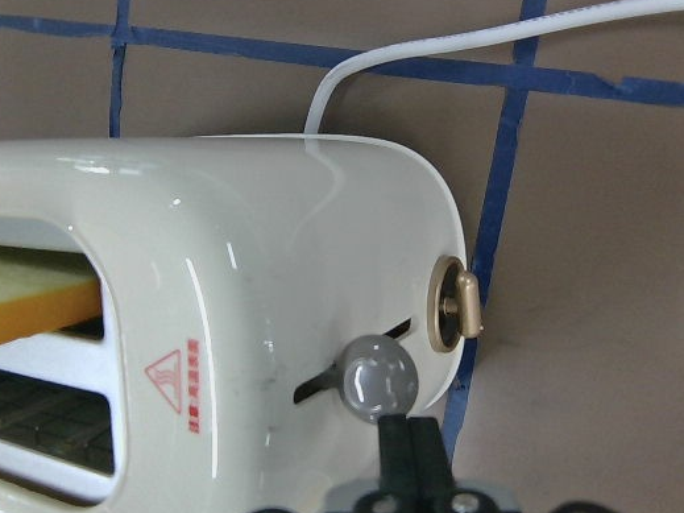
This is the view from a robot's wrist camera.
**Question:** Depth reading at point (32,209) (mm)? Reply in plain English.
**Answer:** The range from the camera to point (32,209) is 175 millimeters.

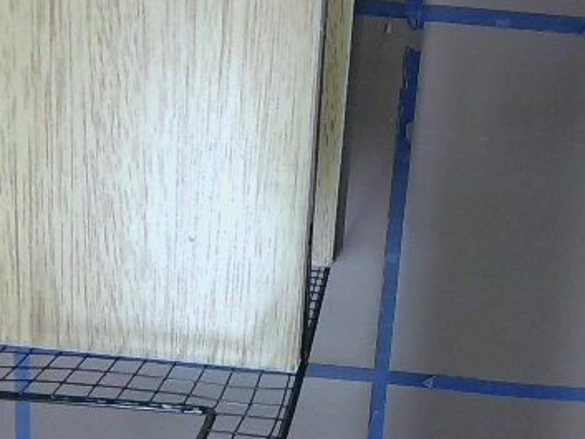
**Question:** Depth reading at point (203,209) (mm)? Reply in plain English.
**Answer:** The range from the camera to point (203,209) is 349 millimeters.

